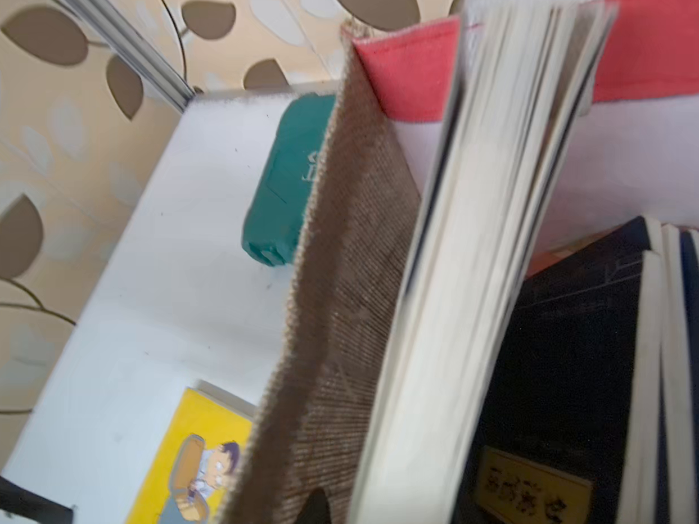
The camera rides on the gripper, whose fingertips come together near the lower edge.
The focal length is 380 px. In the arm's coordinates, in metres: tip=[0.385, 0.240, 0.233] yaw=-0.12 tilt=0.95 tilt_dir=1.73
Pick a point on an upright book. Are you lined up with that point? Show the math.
Upright book: pixel (490, 198)
Spot straight below the gripper: (381, 510)
Offset right in the image ≈ 0.036 m
Offset up in the image ≈ 0.059 m
Image right, in the arm's axes = (cos(yaw), sin(yaw)) = (cos(-0.12), sin(-0.12)) = (0.993, -0.120)
Image up, in the arm's axes = (-sin(yaw), cos(yaw)) = (0.120, 0.993)
Move = offset right * image right + offset up * image up = 0.036 * (0.993, -0.120) + 0.059 * (0.120, 0.993) = (0.043, 0.054) m
New position = tip + move = (0.385, 0.240) + (0.043, 0.054) = (0.428, 0.294) m
Length of the move = sqrt(0.043^2 + 0.054^2) = 0.069 m
Lined up (within 0.02 m)? 0.069 >= 0.02, so no
